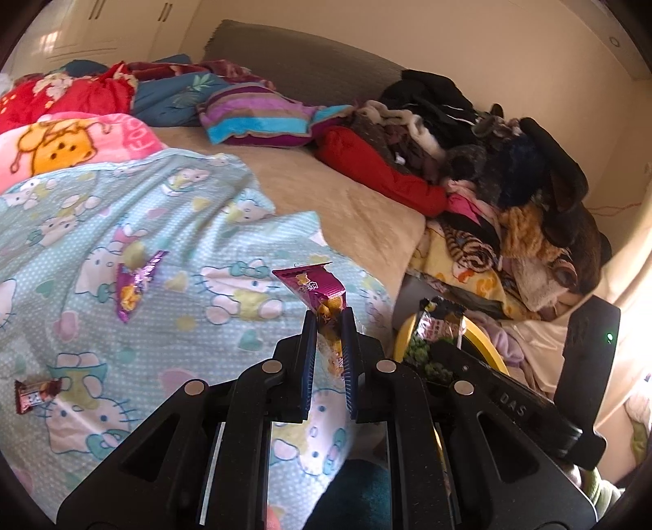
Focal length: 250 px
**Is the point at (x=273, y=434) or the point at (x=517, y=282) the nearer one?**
The point at (x=273, y=434).

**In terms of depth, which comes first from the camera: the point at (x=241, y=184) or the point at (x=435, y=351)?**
The point at (x=435, y=351).

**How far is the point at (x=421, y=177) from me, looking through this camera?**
~892 millimeters.

